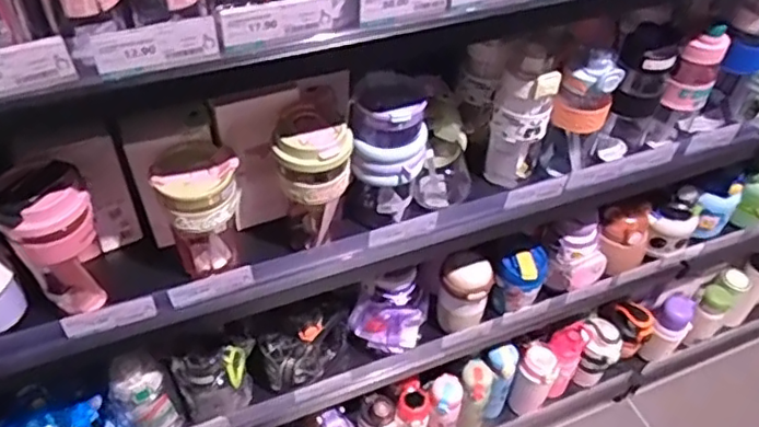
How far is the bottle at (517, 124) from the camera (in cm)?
86.2
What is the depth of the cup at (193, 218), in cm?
75.5
